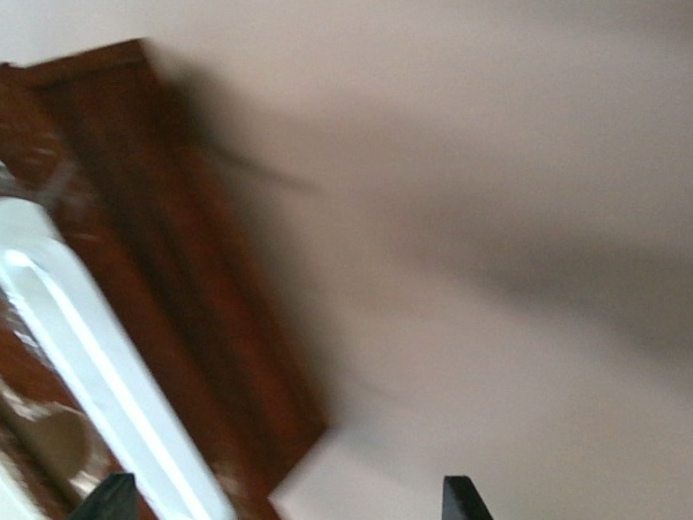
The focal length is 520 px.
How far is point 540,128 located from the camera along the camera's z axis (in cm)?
23.6

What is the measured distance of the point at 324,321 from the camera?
0.416m

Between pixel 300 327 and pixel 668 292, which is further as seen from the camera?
pixel 300 327

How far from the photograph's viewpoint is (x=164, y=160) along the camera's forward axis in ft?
1.228

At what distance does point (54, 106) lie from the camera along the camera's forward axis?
0.318 m

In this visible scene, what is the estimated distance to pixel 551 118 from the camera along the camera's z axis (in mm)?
231

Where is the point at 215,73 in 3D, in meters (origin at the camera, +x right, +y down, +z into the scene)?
(-0.086, -0.122, 0.344)

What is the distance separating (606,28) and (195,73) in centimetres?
25.4

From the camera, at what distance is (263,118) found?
0.339 m

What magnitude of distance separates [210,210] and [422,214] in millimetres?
181

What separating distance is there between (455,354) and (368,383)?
104 mm

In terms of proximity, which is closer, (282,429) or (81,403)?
(81,403)

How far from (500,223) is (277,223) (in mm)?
173

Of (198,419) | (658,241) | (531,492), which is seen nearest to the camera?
(658,241)

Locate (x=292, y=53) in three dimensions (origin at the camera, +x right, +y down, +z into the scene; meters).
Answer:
(-0.031, -0.116, 0.298)

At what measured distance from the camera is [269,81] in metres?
0.319

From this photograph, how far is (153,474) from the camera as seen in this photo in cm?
28.4

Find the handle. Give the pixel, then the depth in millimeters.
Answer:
[94, 364], 257 millimeters
